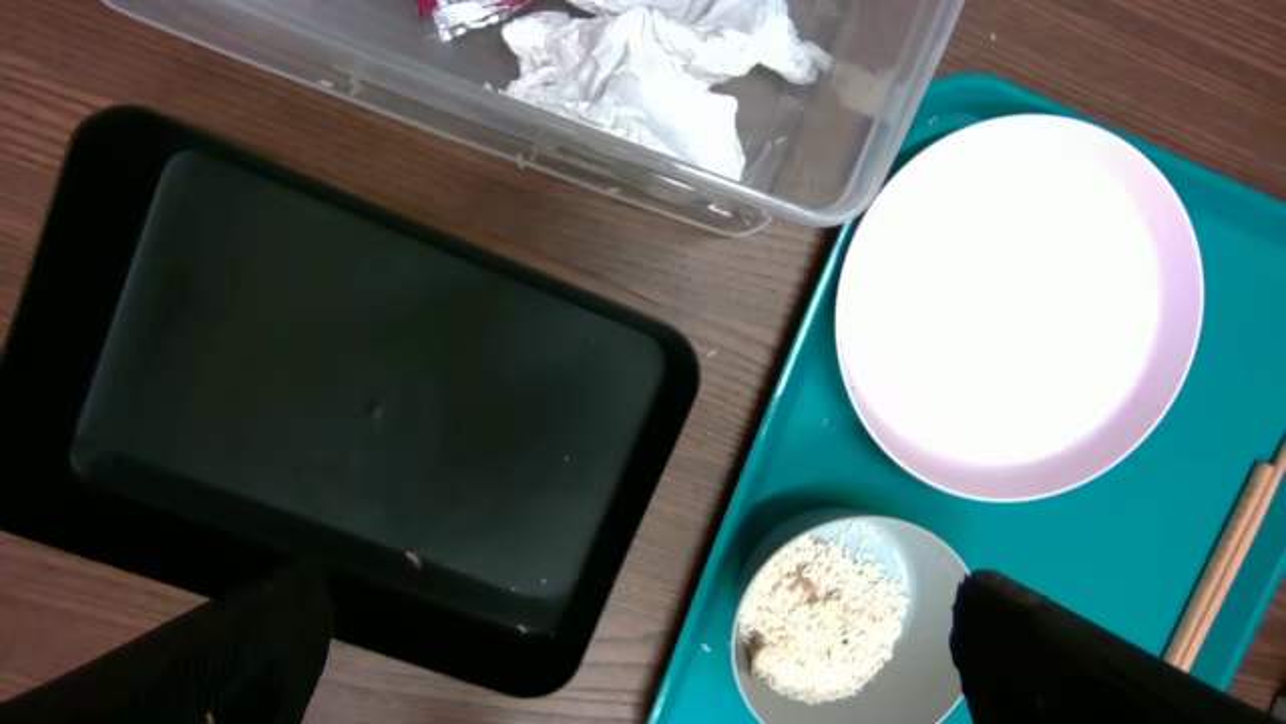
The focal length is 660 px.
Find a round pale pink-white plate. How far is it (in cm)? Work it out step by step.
Location: (1019, 302)
Opposite edges: (1019, 115), (1019, 499)
Apparent span = 499 - 115 = 384 px
Actual span ≈ 18.8 cm
Distance = focal length · actual span / apparent span = 660 · 18.8 / 384 = 32.3 cm
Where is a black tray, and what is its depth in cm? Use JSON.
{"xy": [310, 389], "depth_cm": 31.1}
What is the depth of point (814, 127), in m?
0.298
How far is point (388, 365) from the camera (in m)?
0.313
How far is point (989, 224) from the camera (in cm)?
32.2
